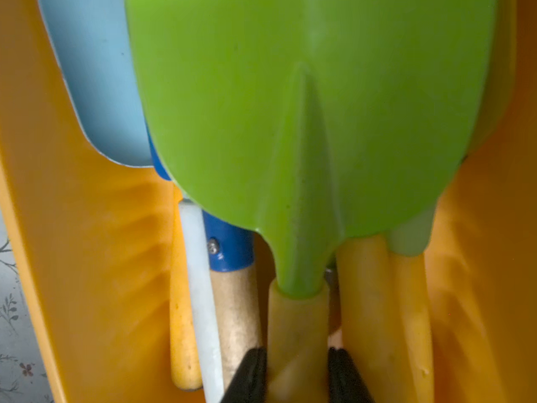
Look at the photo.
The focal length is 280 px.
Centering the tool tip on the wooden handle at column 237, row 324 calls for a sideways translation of 2.4 cm left.
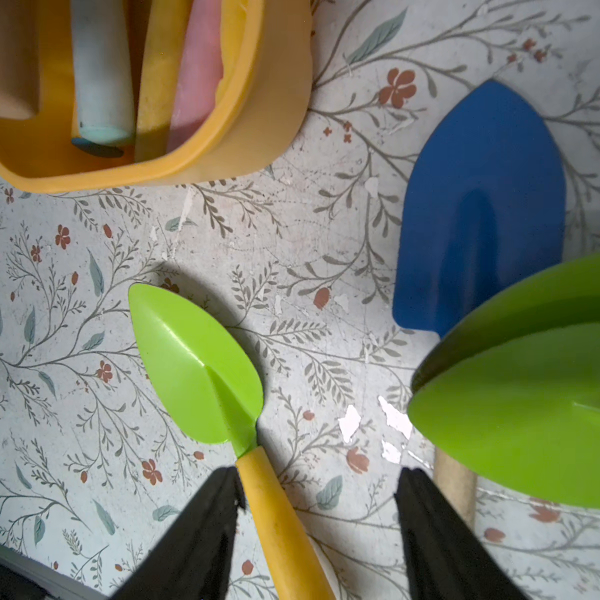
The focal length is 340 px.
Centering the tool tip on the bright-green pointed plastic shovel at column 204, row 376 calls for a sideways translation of 7.2 cm left.
